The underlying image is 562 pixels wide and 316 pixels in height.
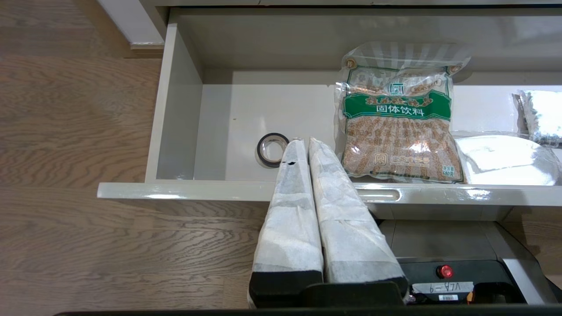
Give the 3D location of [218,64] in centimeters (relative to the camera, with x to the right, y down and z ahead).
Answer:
(-13.6, -20.6, 59.8)

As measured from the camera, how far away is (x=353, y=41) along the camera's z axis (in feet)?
1.683

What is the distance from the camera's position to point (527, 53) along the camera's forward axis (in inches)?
21.09

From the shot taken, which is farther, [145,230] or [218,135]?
[145,230]

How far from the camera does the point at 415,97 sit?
550 mm

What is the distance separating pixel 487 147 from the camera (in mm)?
518

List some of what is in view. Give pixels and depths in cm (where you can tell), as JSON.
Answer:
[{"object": "red button", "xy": [444, 271]}, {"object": "packet", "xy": [397, 123], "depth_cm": 51.2}, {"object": "tape roll", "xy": [272, 149], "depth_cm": 56.3}]

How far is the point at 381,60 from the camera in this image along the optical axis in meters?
0.534

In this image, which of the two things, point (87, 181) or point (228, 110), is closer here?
point (228, 110)

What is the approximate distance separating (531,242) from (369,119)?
781mm

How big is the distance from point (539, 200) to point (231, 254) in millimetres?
785

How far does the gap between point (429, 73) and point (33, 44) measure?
1469 mm

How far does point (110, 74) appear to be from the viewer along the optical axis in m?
1.099

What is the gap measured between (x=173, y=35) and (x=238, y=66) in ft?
0.555

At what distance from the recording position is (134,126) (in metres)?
1.035

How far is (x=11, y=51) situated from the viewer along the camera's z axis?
3.757 ft

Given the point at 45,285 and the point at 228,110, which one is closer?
the point at 228,110

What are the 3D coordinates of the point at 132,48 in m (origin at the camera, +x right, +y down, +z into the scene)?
(-0.583, -0.441, 1.093)
